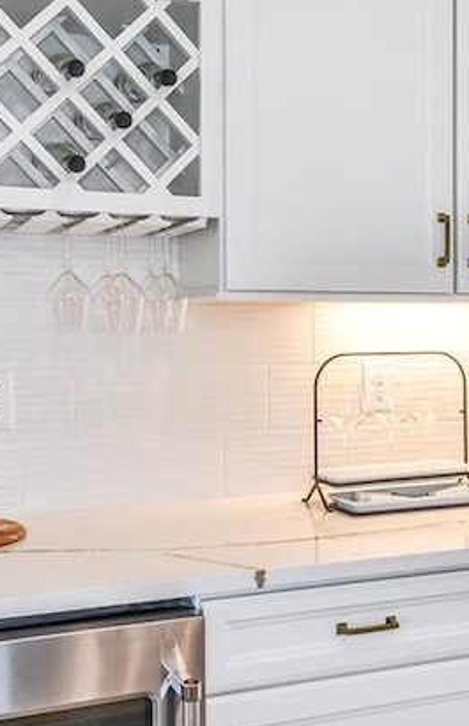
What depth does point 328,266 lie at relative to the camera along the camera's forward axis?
2.14 meters

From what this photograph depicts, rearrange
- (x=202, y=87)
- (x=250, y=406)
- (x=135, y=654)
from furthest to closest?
(x=250, y=406)
(x=202, y=87)
(x=135, y=654)

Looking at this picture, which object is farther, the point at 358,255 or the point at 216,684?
the point at 358,255

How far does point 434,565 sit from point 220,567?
400 millimetres

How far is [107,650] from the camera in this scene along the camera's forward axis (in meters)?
1.63

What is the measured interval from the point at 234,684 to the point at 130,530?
0.45m

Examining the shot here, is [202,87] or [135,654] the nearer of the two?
[135,654]

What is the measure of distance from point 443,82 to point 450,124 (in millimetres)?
89

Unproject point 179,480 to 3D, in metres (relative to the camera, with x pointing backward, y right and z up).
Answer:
(-2.40, -0.12, -0.26)

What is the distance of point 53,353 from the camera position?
229 centimetres

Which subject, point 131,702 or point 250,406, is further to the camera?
point 250,406

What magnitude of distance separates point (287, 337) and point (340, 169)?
493mm

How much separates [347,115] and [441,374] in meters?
0.80

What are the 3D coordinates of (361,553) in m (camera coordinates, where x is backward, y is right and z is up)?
(-1.86, 0.22, -0.33)

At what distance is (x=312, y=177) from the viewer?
213cm

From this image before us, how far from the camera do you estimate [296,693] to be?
1782 mm

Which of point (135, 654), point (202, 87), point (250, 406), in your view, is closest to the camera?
point (135, 654)

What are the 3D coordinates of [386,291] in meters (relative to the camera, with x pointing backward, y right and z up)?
(-2.20, 0.31, 0.15)

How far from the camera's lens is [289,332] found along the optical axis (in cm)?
251

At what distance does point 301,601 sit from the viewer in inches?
70.3

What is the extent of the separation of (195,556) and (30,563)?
0.90 feet

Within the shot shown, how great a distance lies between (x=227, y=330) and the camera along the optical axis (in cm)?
245

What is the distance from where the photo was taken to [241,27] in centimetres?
207
